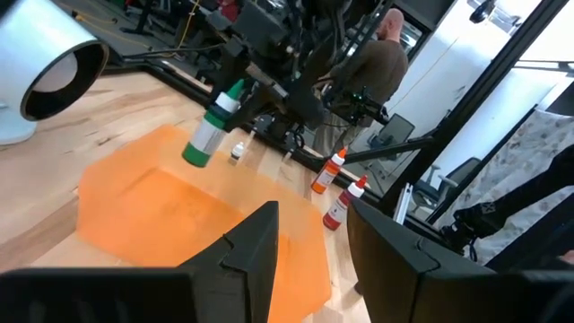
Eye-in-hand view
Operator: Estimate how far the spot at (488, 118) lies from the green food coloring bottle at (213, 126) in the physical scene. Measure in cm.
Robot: It's about 405.2 centimetres.
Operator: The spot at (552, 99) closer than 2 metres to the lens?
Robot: no
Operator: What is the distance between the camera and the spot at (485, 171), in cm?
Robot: About 285.9 centimetres.
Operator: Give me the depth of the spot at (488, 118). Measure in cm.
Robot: The spot at (488, 118) sits about 349.2 centimetres away.
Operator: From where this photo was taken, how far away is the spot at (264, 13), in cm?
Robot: 28.2 centimetres from the camera.
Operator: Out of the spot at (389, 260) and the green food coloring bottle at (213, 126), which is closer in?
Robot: The spot at (389, 260) is closer to the camera.
